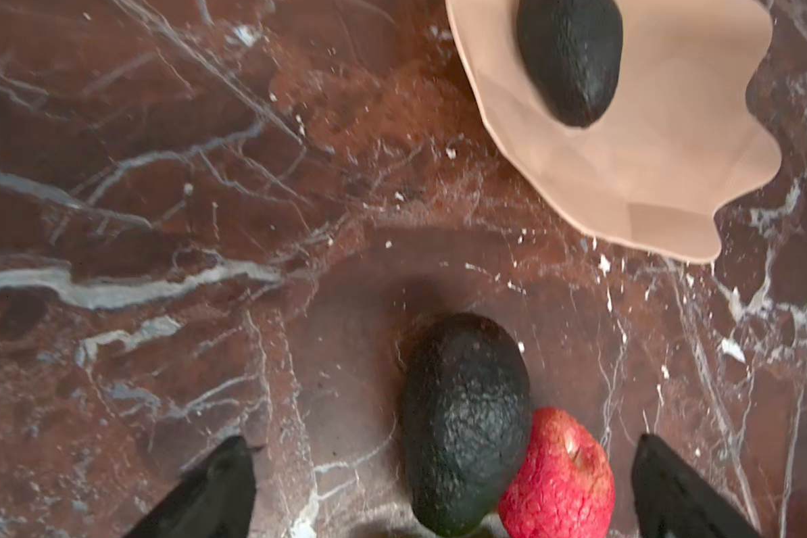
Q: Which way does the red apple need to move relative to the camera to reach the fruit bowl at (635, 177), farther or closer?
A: farther
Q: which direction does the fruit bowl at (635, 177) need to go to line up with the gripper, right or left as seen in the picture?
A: left
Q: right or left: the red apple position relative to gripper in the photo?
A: right
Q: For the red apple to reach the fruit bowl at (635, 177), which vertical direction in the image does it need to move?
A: up
